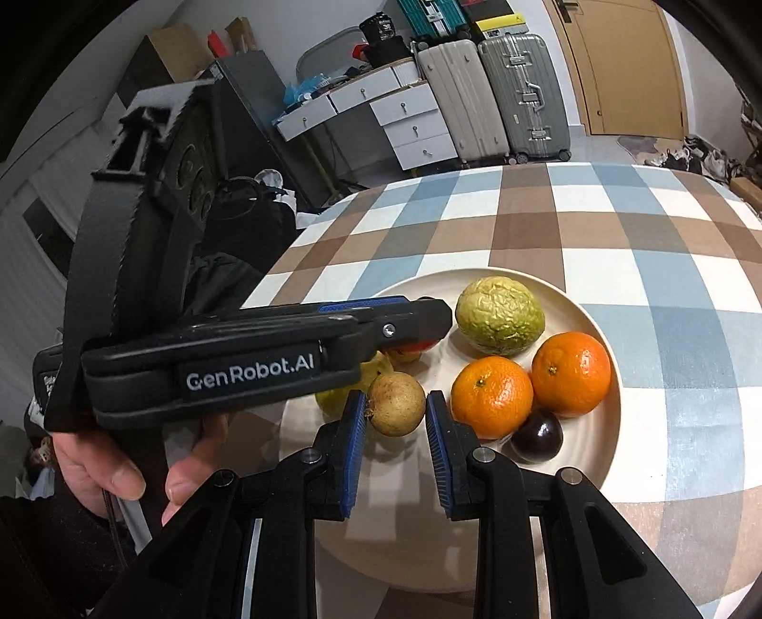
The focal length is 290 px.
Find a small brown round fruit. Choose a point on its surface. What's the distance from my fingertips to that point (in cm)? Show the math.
Where the fingertips would meet: at (396, 410), depth: about 12.9 cm
Small brown round fruit: at (395, 411), depth: about 11.4 cm
Ahead = object depth - fingertip depth = 11.4 - 12.9 = -1.5 cm
Right of the fingertips: about -0.1 cm
Down from the fingertips: about -0.4 cm
Straight-line distance = sqrt(ahead^2 + right^2 + down^2) = sqrt((-1.5)^2 + (-0.1)^2 + (-0.4)^2) = 1.6 cm
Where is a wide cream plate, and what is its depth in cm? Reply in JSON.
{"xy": [398, 538], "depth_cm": 12.3}
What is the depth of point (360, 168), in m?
2.014
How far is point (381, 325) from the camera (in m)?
0.114
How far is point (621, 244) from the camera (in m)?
0.186
